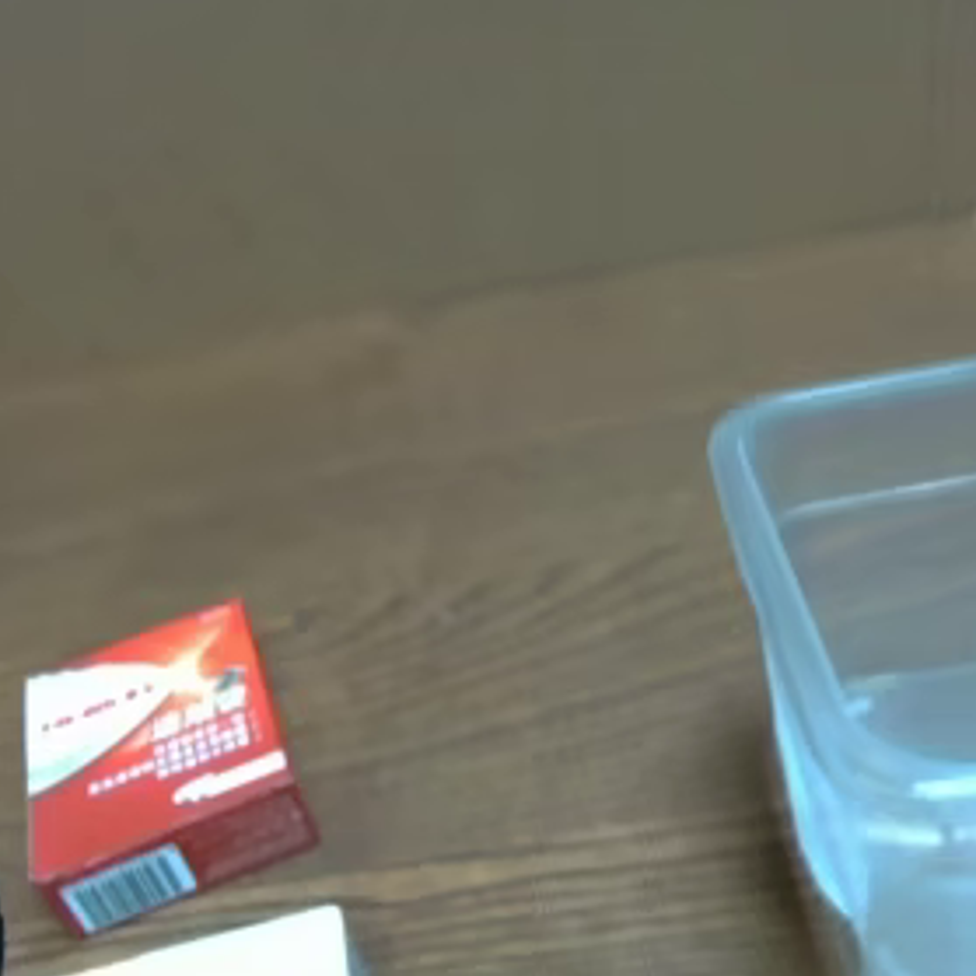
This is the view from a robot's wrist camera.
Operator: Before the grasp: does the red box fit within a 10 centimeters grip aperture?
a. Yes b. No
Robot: a
